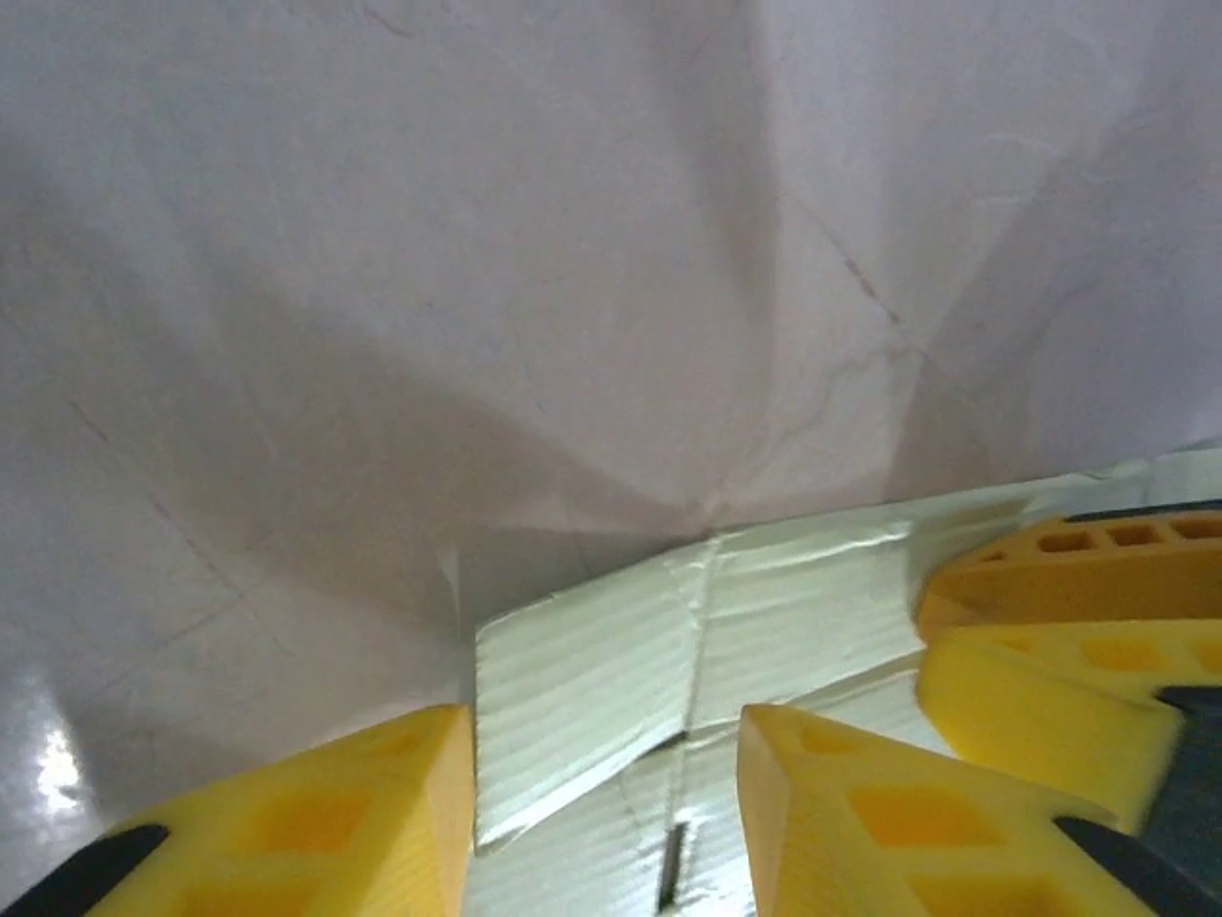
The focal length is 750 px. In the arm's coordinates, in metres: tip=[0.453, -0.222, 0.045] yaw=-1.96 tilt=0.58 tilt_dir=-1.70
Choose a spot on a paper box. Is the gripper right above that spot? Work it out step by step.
Paper box: at (611, 660)
Spot straight below the gripper: (539, 675)
Offset right in the picture ≈ 0.013 m
Offset up in the picture ≈ -0.002 m
Picture right, in the arm's axes = (cos(yaw), sin(yaw)) = (cos(-1.96), sin(-1.96)) = (-0.379, -0.925)
Picture up, in the arm's axes = (-sin(yaw), cos(yaw)) = (0.925, -0.379)
Move = offset right × picture right + offset up × picture up = 0.013 × (-0.379, -0.925) + (-0.002) × (0.925, -0.379) = (-0.007, -0.011) m
Goal = tip + move = (0.453, -0.222) + (-0.007, -0.011) = (0.446, -0.233) m
Length of the move = √((-0.007)² + (-0.011)²) = 0.013 m
Lined up (within 0.02 m)? 0.013 < 0.02, so yes
